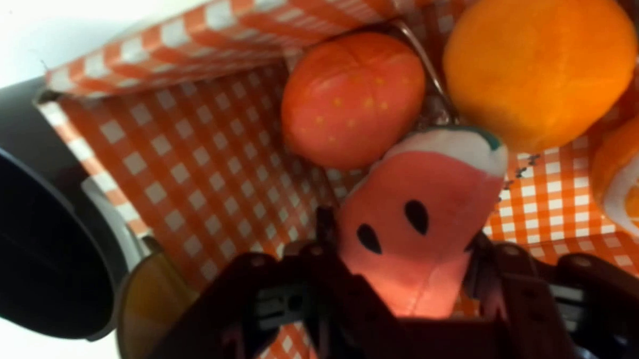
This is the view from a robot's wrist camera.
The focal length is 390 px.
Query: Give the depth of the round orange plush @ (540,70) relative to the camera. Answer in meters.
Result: about 0.117 meters
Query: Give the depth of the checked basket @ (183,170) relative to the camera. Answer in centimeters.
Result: about 12.2 centimeters
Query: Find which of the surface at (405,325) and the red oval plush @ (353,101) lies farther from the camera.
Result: the red oval plush @ (353,101)
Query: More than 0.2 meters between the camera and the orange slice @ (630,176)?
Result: no
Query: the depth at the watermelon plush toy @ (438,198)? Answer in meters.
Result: about 0.123 meters
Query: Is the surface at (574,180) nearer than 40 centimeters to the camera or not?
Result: yes
